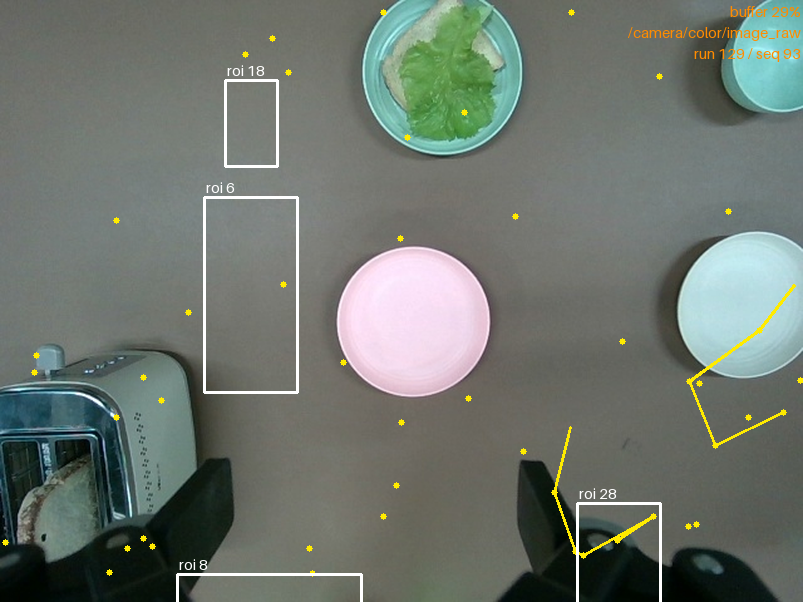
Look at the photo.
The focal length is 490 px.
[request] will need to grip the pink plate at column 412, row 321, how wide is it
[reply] approx. 20.0 cm
